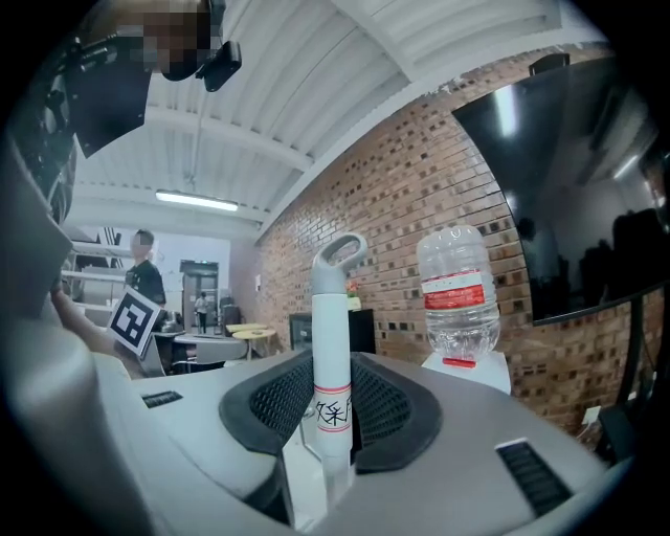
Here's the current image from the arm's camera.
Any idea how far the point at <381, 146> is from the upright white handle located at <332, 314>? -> 144.7 cm
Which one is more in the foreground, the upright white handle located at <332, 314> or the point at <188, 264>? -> The upright white handle located at <332, 314>
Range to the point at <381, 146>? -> 106.5 cm
